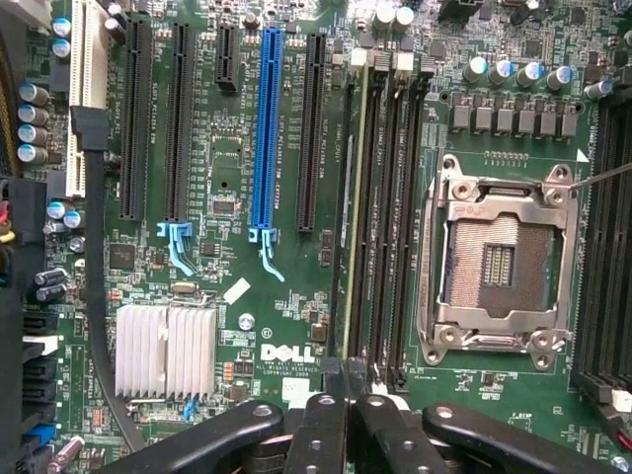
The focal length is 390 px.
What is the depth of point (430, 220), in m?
0.188
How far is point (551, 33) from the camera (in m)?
0.187
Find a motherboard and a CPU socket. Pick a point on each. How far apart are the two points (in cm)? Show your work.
Motherboard: pixel (341, 178), depth ≈ 18.7 cm
CPU socket: pixel (499, 237), depth ≈ 18.9 cm
Difference across the image ≈ 8.2 cm
Depth difference = 18.9 − 18.7 = 0.2 cm
Total distance = √(difference across the image² + depth difference²) = √(8.2² + 0.2²) = 8.2 cm
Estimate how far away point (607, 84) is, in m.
0.182
